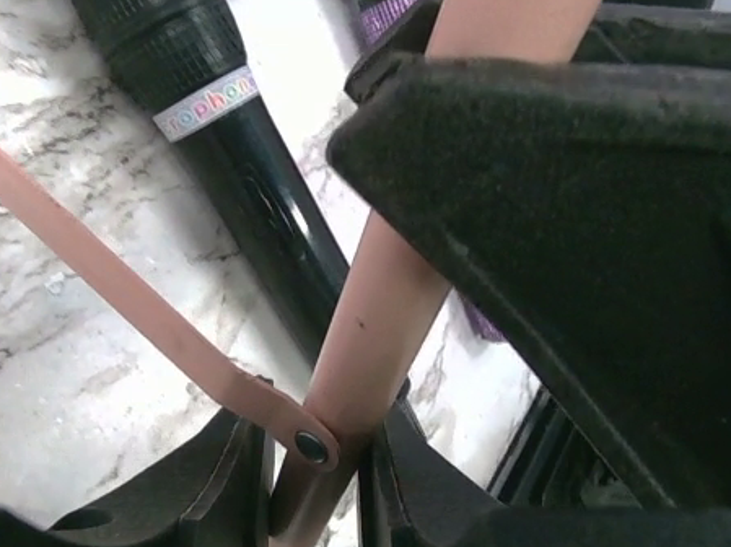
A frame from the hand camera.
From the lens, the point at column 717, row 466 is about 74 mm away.
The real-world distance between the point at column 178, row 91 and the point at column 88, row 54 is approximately 40 mm.
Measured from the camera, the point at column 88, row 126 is 210 mm away.
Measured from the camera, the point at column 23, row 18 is 200 mm away.
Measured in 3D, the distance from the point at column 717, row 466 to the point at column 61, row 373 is 176 mm.
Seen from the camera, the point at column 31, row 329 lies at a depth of 184 mm.
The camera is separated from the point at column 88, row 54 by 214 mm.
